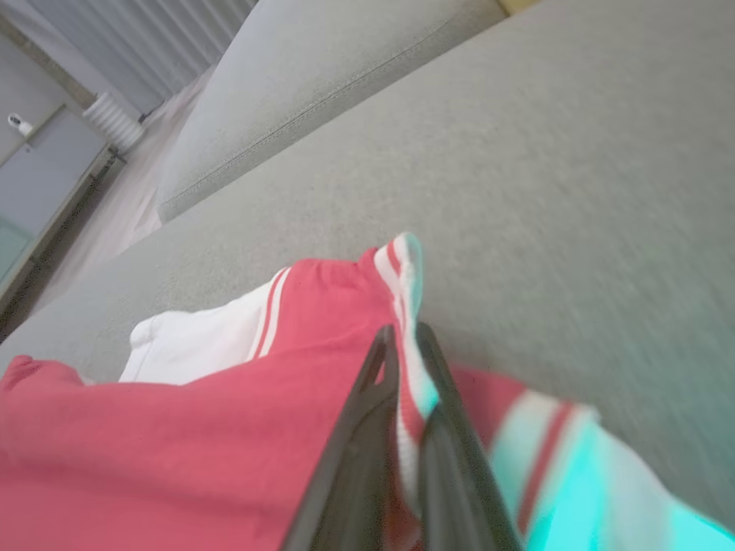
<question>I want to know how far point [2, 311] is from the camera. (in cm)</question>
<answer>Roughly 209.6 cm from the viewpoint.</answer>
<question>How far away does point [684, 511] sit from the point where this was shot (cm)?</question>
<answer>Estimated at 6.5 cm.</answer>
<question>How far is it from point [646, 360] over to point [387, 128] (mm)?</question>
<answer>They're about 190 mm apart.</answer>
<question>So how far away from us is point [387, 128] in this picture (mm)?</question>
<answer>About 232 mm from the camera.</answer>
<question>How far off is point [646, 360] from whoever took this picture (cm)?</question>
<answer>8.7 cm from the camera.</answer>
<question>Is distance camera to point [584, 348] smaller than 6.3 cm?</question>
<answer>Nope.</answer>
